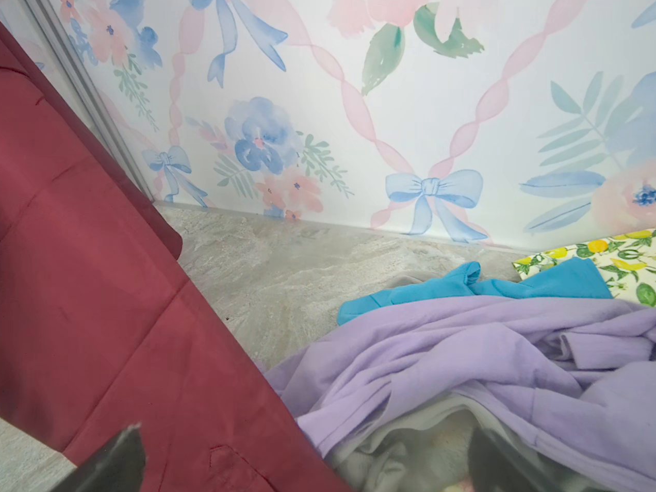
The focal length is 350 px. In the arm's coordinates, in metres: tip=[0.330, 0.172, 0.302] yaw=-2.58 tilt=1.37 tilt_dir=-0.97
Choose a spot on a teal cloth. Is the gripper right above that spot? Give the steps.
Teal cloth: at (574, 279)
Spot straight below the gripper: below the image
Error right in the image ~ 0.278 m
Error up in the image ~ 0.248 m
Image right, in the arm's axes = (cos(yaw), sin(yaw)) = (cos(-2.58), sin(-2.58)) = (-0.846, -0.533)
Image up, in the arm's axes = (-sin(yaw), cos(yaw)) = (0.533, -0.846)
Move = error right * image right + error up * image up = 0.278 * (-0.846, -0.533) + 0.248 * (0.533, -0.846) = (-0.103, -0.358) m
New position = tip + move = (0.330, 0.172) + (-0.103, -0.358) = (0.227, -0.186) m
Length of the move = sqrt((-0.103)**2 + (-0.358)**2) = 0.373 m
Lined up (within 0.02 m)? 0.373 >= 0.02, so no
